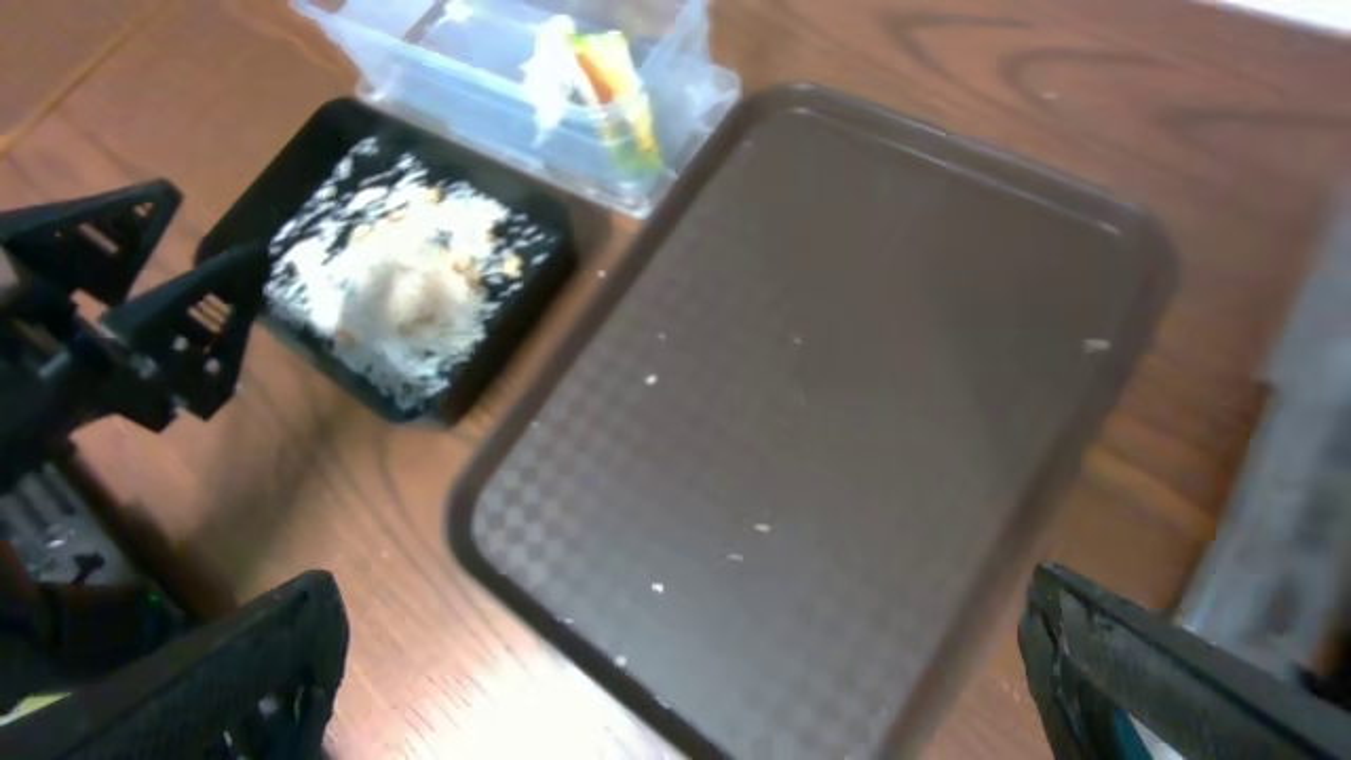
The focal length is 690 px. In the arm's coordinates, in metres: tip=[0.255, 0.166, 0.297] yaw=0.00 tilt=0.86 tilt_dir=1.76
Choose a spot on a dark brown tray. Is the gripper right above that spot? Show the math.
Dark brown tray: at (752, 503)
Spot straight below the gripper: (796, 662)
Gap right in the image ≈ -0.020 m
Gap up in the image ≈ 0.087 m
Image right, in the arm's axes = (cos(yaw), sin(yaw)) = (cos(0.00), sin(0.00)) = (1.000, 0.000)
Image up, in the arm's axes = (-sin(yaw), cos(yaw)) = (0.000, 1.000)
Move = gap right × image right + gap up × image up = -0.020 × (1.000, 0.000) + 0.087 × (0.000, 1.000) = (-0.020, 0.087) m
New position = tip + move = (0.255, 0.166) + (-0.020, 0.087) = (0.235, 0.253) m
Distance to move = √((-0.020)² + 0.087²) = 0.089 m
Lined up (within 0.02 m)? 0.089 ≥ 0.02, so no
